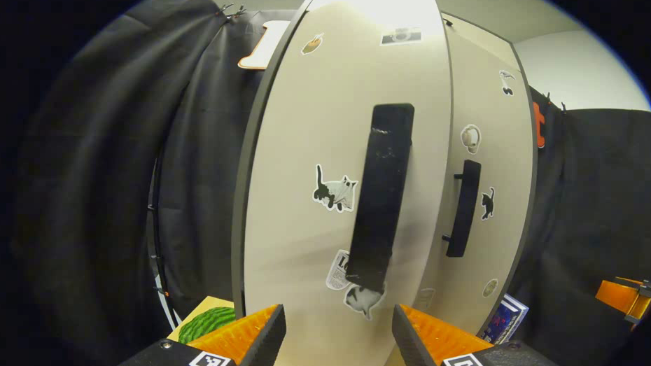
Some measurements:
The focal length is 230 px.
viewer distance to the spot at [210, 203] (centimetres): 67
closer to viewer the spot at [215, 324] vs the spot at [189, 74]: spot at [215, 324]
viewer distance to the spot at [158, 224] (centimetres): 59
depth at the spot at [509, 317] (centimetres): 21
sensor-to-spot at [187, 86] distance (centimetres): 63
